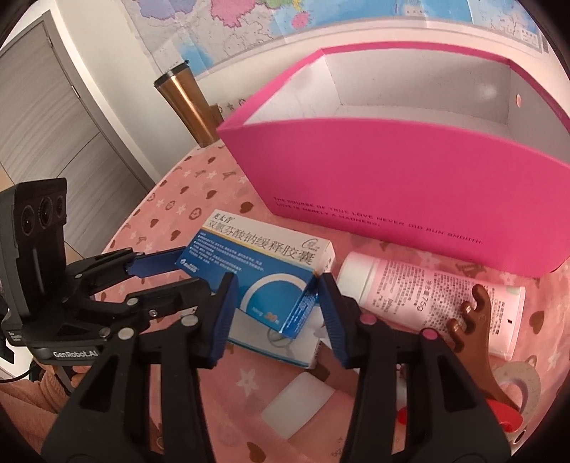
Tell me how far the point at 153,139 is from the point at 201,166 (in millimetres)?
826

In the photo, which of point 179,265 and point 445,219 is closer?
point 445,219

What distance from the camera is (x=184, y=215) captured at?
0.961ft

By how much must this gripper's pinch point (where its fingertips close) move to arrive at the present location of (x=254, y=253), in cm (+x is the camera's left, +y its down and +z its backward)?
(1.5, -1.8, -0.6)

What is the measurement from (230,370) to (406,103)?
38.2 centimetres

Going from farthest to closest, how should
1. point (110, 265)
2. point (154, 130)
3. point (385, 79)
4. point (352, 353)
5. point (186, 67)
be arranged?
point (154, 130), point (186, 67), point (385, 79), point (110, 265), point (352, 353)

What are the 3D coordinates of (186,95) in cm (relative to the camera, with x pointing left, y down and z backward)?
(18.0, -25.6, -35.9)

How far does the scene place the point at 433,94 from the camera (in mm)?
207

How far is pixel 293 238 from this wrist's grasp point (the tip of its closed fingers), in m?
0.029

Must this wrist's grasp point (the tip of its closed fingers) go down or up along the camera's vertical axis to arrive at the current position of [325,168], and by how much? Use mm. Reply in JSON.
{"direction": "up", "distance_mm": 70}

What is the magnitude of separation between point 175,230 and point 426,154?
0.948ft

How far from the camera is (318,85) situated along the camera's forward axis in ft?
0.840

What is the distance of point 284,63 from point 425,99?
25.8 cm

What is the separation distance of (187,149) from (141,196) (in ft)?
2.068

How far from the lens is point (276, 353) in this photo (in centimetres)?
12.0

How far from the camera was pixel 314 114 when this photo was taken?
0.855ft

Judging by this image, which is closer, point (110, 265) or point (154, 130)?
point (110, 265)

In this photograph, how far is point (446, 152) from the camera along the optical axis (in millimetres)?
73

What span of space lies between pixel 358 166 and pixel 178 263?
0.145 meters

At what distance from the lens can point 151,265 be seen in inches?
6.22

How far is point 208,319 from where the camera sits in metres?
0.077

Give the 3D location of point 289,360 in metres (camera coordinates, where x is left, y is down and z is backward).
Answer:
(-0.008, 0.084, -0.114)

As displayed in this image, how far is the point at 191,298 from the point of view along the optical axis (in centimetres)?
12.0

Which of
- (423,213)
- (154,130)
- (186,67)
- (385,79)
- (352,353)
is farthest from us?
(154,130)

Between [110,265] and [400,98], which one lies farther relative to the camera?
[400,98]

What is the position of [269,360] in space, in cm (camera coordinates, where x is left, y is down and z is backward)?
(0.5, 9.7, -13.3)

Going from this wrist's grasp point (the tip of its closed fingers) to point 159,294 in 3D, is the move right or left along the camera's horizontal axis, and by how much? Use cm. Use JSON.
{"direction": "left", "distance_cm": 6.8}
